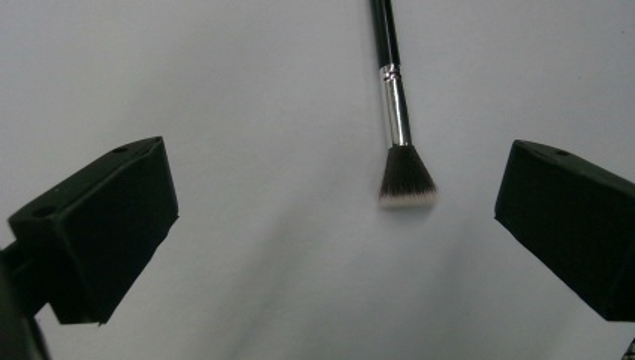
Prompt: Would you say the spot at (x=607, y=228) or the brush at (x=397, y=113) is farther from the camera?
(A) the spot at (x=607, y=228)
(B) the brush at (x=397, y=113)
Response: (B)

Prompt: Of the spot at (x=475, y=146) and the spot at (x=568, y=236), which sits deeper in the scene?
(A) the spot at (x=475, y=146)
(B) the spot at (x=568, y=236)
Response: (A)

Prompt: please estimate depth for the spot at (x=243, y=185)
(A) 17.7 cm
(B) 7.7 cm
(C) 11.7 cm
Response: (A)

